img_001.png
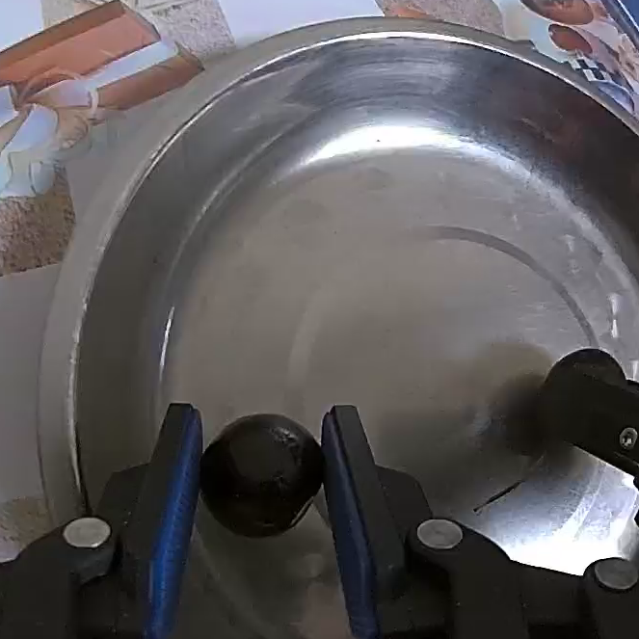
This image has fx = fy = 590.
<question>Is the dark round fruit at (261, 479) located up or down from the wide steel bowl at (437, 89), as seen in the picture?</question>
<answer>Down.</answer>
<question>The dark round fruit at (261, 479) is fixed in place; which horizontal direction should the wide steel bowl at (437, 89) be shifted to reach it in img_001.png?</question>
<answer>Left.</answer>
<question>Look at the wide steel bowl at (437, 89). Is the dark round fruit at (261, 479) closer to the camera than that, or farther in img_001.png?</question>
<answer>Closer.</answer>
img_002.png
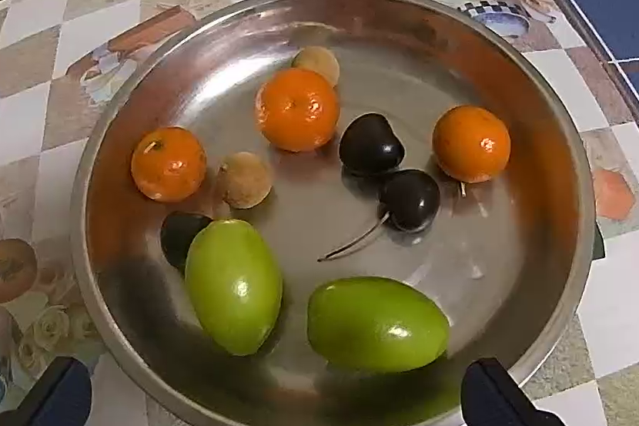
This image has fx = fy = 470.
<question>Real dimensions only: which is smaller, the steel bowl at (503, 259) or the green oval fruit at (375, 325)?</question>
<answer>The green oval fruit.</answer>
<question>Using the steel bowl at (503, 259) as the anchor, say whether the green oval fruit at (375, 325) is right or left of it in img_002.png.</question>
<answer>Left.</answer>
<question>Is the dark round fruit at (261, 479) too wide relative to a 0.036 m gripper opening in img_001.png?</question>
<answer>No.</answer>
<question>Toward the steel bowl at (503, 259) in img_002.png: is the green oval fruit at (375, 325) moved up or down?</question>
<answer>Up.</answer>
